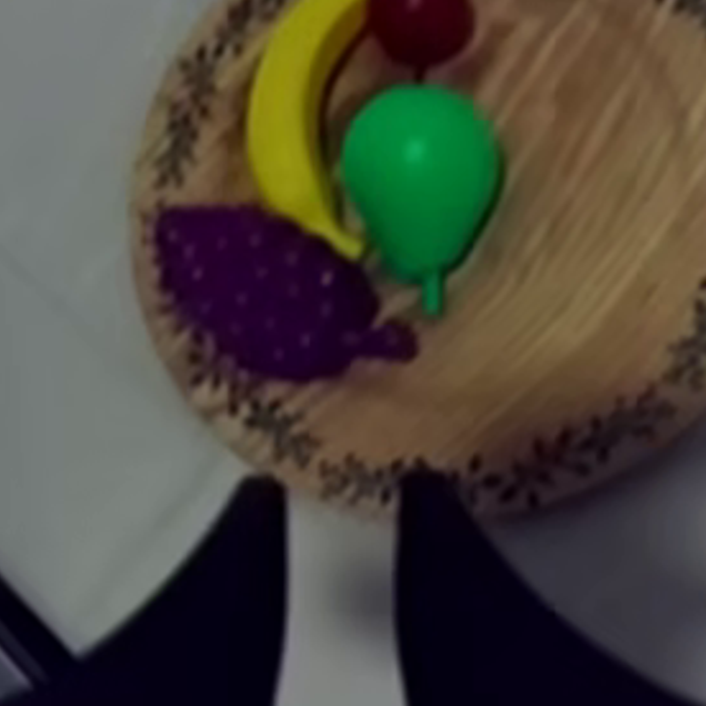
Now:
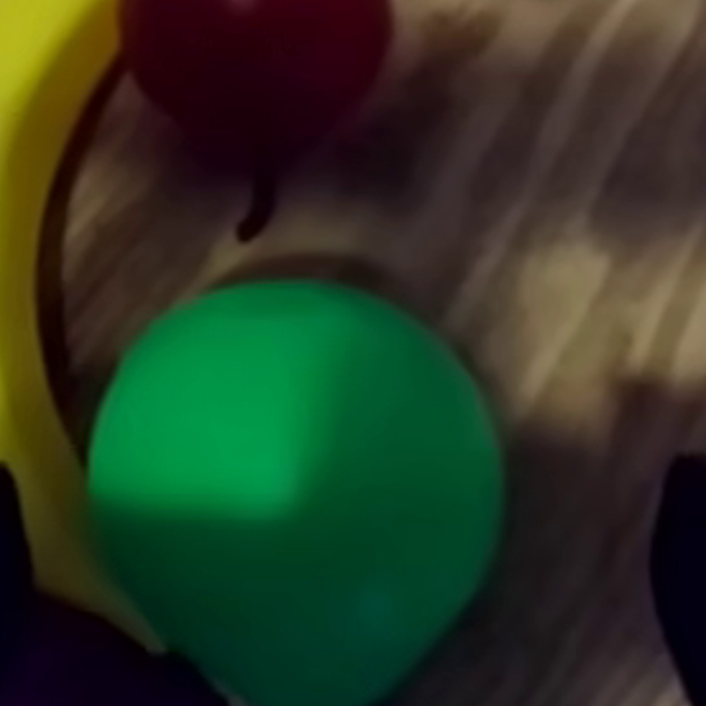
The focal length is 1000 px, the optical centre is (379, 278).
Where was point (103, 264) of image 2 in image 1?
[346, 114]
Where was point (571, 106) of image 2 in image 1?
[545, 54]
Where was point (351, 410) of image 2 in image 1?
[442, 115]
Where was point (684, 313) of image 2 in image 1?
[587, 131]
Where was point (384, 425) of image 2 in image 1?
[453, 122]
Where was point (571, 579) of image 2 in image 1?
[536, 238]
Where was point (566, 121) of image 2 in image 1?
[543, 60]
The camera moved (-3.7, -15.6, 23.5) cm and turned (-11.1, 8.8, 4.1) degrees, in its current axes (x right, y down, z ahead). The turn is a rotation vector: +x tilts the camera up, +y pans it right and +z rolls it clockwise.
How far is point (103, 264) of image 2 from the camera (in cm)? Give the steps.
In image 1: (346, 114)
Lens distortion: too large to triangulate
Estimated depth ≈ 19.3 cm
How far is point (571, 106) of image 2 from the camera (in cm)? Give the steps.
In image 1: (545, 54)
Lens distortion: too large to triangulate
Estimated depth ≈ 18.3 cm
